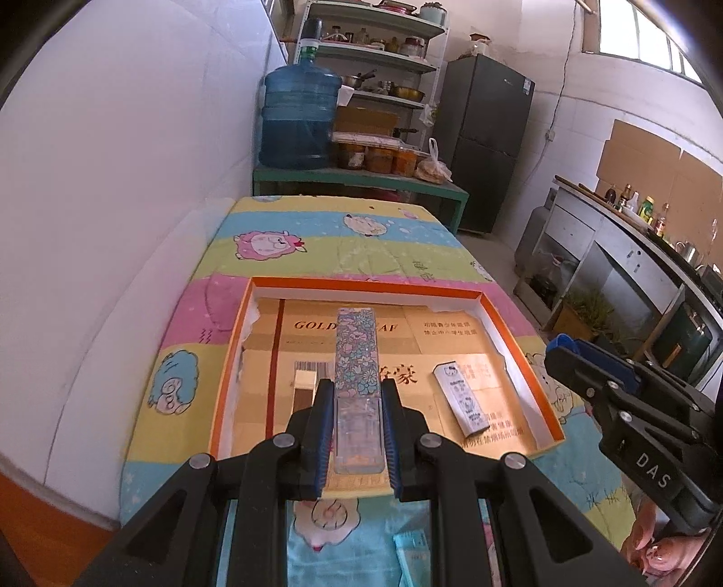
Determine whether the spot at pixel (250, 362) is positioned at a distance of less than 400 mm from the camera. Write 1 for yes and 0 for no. 1
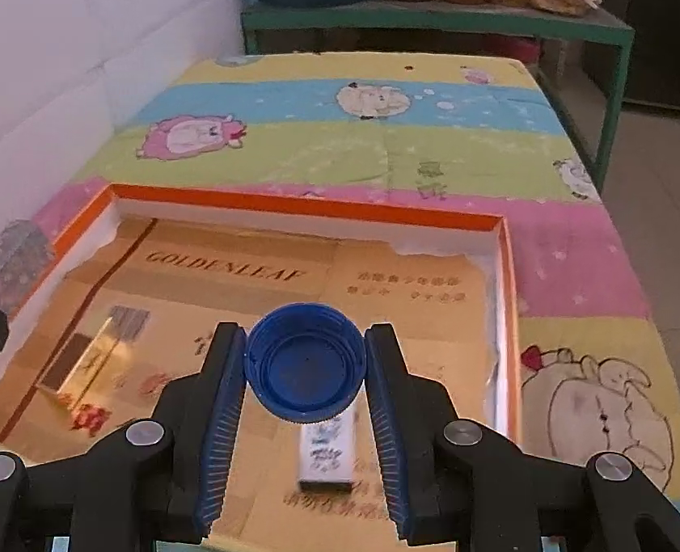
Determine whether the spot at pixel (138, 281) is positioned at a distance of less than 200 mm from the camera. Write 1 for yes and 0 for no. 0
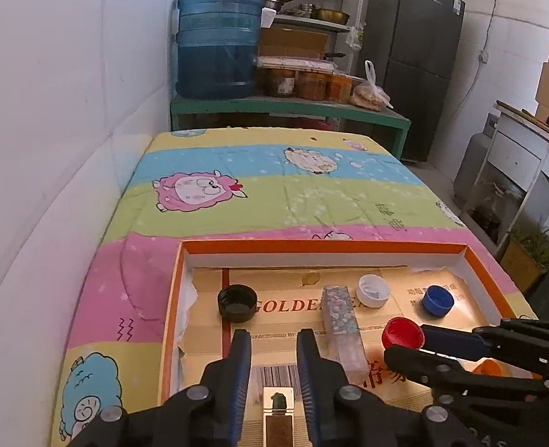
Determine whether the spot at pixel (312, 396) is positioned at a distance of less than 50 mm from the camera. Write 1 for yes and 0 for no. 0
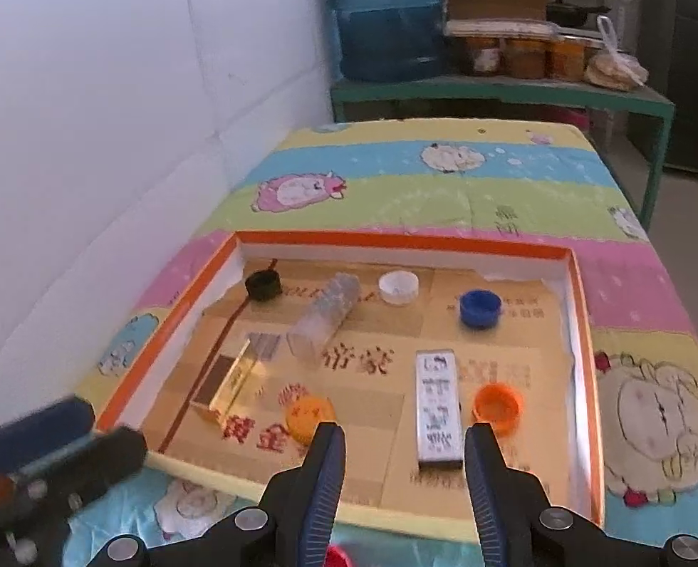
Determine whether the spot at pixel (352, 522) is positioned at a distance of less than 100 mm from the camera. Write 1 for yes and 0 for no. 0
